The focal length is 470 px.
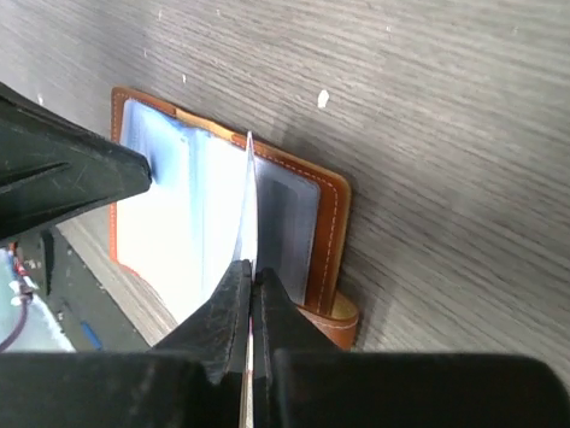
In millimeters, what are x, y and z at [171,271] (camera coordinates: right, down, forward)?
(-57, 29, 235)

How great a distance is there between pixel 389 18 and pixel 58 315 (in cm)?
39.0

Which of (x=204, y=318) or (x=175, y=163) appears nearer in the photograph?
(x=204, y=318)

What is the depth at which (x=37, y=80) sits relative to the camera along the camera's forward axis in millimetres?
335

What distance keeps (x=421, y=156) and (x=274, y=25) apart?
6.9cm

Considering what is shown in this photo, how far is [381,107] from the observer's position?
138mm

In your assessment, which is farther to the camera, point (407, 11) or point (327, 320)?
point (327, 320)

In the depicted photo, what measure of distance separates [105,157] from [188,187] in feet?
0.131

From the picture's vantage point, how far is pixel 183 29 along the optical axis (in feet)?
0.648

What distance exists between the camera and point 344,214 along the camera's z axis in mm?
152

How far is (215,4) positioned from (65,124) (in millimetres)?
86

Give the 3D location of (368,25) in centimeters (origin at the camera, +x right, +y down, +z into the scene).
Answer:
(2.3, -5.3, 13.5)

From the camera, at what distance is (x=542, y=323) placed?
0.388 feet

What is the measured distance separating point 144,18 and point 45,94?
157 mm

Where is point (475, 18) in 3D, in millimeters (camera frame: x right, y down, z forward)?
(45, -47, 115)

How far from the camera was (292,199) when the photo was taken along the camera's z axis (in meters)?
0.161

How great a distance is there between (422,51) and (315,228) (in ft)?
0.208

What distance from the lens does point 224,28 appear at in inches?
7.03

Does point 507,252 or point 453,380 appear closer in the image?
point 453,380

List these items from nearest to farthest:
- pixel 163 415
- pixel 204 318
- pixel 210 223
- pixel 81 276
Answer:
pixel 163 415
pixel 204 318
pixel 210 223
pixel 81 276

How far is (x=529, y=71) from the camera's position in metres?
0.109

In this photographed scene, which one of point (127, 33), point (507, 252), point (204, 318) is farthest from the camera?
point (127, 33)

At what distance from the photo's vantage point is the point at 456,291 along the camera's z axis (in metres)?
0.133
